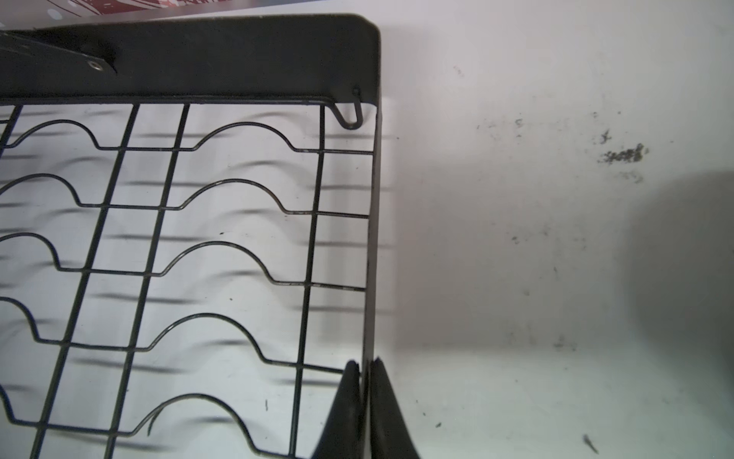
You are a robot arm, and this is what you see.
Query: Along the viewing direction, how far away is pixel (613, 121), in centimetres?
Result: 16.3
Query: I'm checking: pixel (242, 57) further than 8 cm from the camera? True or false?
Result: true
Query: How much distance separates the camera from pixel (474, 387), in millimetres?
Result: 134
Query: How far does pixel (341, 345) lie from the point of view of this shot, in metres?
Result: 0.142
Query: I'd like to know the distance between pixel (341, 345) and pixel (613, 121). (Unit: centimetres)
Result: 21.2
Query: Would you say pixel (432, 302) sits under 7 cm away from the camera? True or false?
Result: false
